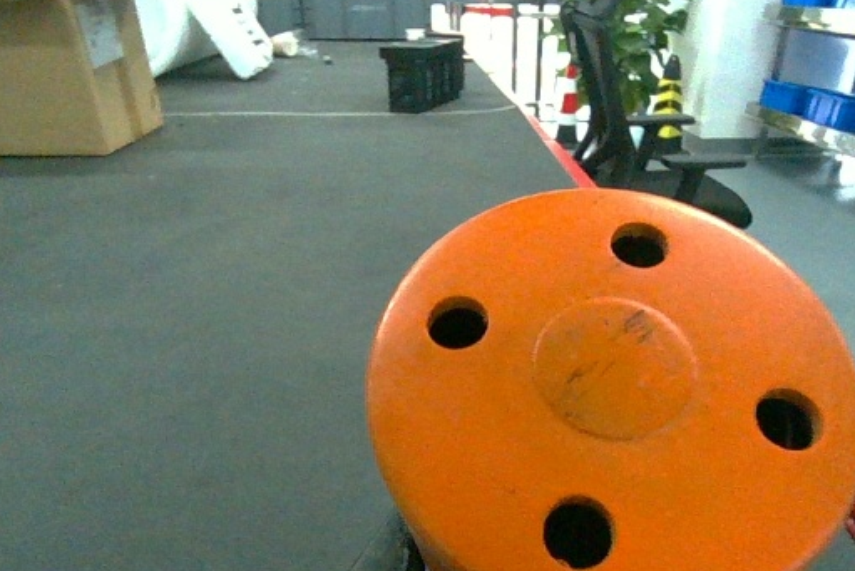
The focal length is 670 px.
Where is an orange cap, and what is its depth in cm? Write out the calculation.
Position in the image: (618, 411)
Edges: (405, 516), (824, 307)
Apparent span = √((824 − 405)² + (516 − 307)²) = 468 px
Actual span ≈ 4.7 cm
Depth = focal length × actual span ÷ apparent span = 670 × 4.7 ÷ 468 = 6.7 cm
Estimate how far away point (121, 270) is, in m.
0.727
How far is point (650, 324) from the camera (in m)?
0.064
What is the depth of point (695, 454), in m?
0.062
